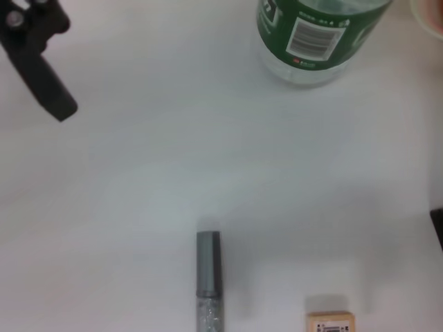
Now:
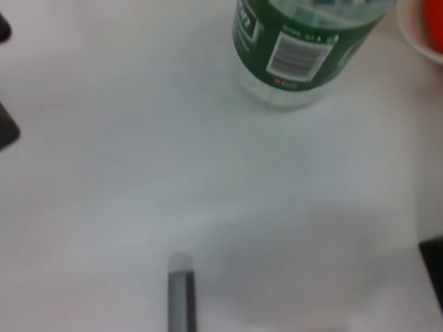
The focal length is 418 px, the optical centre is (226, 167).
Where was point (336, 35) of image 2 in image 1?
[347, 20]
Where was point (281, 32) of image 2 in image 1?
[298, 18]
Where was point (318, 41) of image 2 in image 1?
[331, 25]
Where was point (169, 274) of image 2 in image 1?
[197, 233]
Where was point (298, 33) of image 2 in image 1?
[313, 18]
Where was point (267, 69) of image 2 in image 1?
[287, 50]
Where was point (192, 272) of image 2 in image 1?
[218, 232]
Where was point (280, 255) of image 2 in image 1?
[298, 220]
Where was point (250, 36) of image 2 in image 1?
[271, 20]
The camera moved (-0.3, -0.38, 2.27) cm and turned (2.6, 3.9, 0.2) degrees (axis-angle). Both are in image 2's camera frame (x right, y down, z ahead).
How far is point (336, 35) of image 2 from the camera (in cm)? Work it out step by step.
Same point in image 1: (347, 20)
Lens distortion: small
With the camera's turn undone = (347, 20) rotated by (-2.6, -3.9, -0.2) degrees = (315, 43)
Shift in x = 315 - 336 = -21 px
Pixels from centre = 315 - 226 = 89 px
Depth = (focal length × move right - pixels from centre × move ahead) / shift = (418 × (-0.3) - 89 × 2.27) / (-21) = (-125.4 - 202.03) / (-21) = -327.43 / (-21) = 15.6 cm
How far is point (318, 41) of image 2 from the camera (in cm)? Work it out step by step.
Same point in image 1: (331, 25)
Lens distortion: small
With the camera's turn undone = (331, 25) rotated by (-2.6, -3.9, -0.2) degrees = (300, 47)
Shift in x = 300 - 318 = -18 px
Pixels from centre = 300 - 226 = 74 px
Depth = (focal length × move right - pixels from centre × move ahead) / shift = (418 × (-0.3) - 74 × 2.27) / (-18) = (-125.4 - 167.98) / (-18) = -293.38 / (-18) = 16.3 cm
